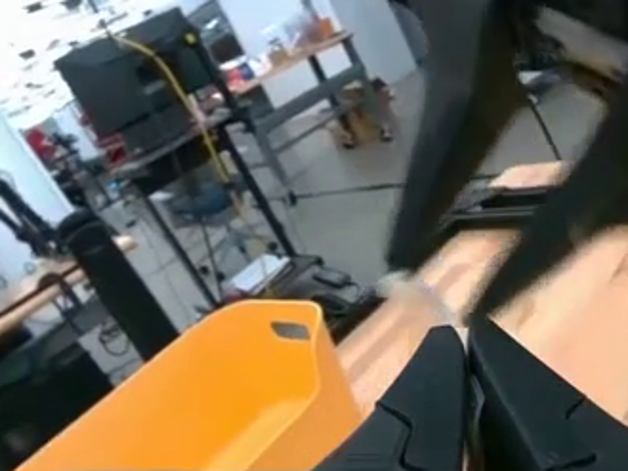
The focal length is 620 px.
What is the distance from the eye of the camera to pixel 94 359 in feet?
8.313

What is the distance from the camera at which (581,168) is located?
144 millimetres

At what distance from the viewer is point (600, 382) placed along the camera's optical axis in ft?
1.450

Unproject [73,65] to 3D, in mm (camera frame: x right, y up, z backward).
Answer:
(-952, 682, -2647)

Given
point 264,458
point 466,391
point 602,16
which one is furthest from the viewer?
point 264,458

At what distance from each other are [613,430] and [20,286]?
2619mm

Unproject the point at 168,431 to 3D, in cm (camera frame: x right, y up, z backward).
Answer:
(-13.2, -18.3, -59.2)

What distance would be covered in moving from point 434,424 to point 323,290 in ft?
9.820

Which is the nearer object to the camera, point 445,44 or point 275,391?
point 445,44

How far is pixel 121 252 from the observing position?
6.215 feet

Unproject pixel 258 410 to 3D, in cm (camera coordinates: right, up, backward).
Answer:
(-5.4, -17.8, -63.5)

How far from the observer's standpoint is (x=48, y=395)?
7.762 feet

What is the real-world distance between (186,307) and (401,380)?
11.183 ft

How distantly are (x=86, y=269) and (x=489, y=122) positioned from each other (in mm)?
1802

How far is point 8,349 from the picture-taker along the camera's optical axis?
2.459 meters

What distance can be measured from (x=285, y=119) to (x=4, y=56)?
5.889 feet

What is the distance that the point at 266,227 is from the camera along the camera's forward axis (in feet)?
12.815

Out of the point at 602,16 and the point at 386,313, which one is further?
the point at 386,313

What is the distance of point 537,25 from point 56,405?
251.5cm

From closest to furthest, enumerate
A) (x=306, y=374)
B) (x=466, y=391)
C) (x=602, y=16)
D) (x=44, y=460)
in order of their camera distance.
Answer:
1. (x=466, y=391)
2. (x=602, y=16)
3. (x=44, y=460)
4. (x=306, y=374)

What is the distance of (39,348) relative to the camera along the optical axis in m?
2.446

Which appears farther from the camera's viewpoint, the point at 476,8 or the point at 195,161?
the point at 195,161

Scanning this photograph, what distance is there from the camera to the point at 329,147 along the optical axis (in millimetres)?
5434
